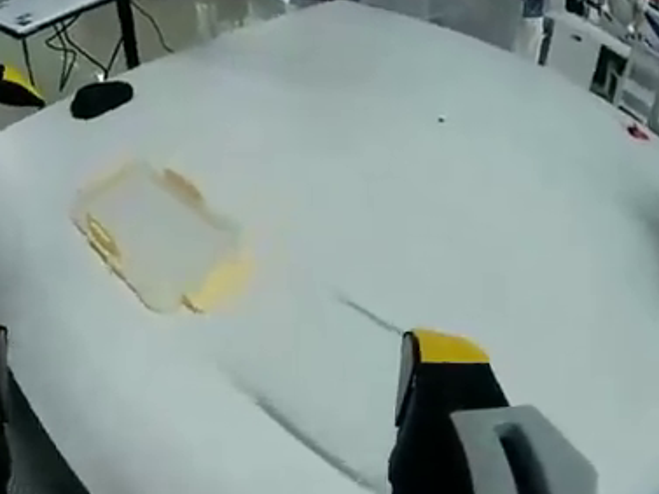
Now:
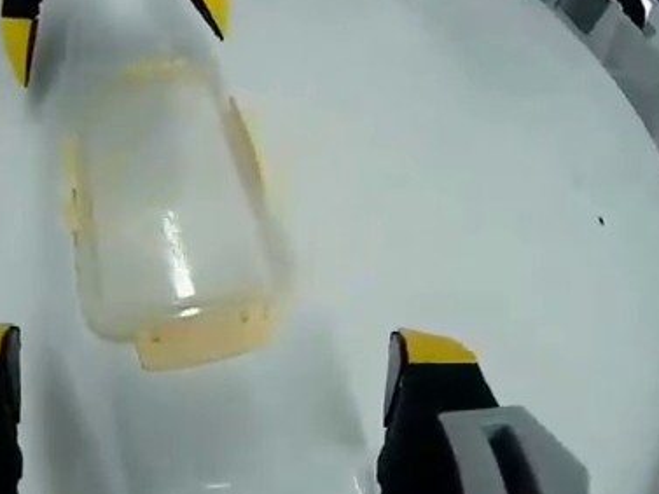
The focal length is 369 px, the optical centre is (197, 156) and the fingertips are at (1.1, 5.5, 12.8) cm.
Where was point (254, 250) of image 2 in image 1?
[210, 231]
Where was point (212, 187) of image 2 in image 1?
[170, 214]
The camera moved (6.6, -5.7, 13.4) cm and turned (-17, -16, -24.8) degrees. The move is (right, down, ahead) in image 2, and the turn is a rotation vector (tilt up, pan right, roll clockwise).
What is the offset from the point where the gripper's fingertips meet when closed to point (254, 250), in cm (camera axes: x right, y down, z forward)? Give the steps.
Match in image 1: (210, 231)
Lens distortion: small
Corrected for the turn = (210, 231) rotated by (17, 16, 24.8) degrees = (303, 145)
Disparity in y = 145 - 250 = -105 px
Pixels from centre = 145 - 156 = -11 px
Depth = (focal length * move down - pixels from centre * move ahead) / disparity = (369 * (-5.7) - (-11) * 13.4) / (-105) = (-2103.3 - (-147.4)) / (-105) = -1955.9 / (-105) = 18.6 cm
Right of the camera ≈ 2.9 cm
Down from the camera ≈ 4.9 cm
Offset = (right, down, depth) - fingertips = (2.9, 4.9, 18.6) - (1.1, 5.5, 12.8) = (1.8, -0.6, 5.8) cm
Between the fingers? no
